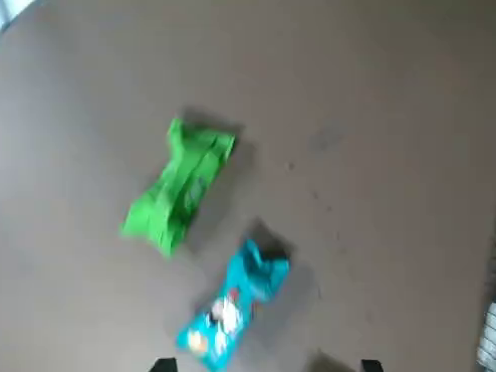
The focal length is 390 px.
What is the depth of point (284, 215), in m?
0.385
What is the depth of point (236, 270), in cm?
36.4
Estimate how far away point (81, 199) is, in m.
0.385
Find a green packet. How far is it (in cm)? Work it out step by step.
Position in the image: (161, 216)
Edge pixels: (150, 242), (205, 128)
Apparent size = √((205 - 150)² + (242 - 128)²) = 127 px
True size ≈ 12.0 cm
Depth = focal length · true size / apparent size = 390 · 12.0 / 127 = 36.9 cm
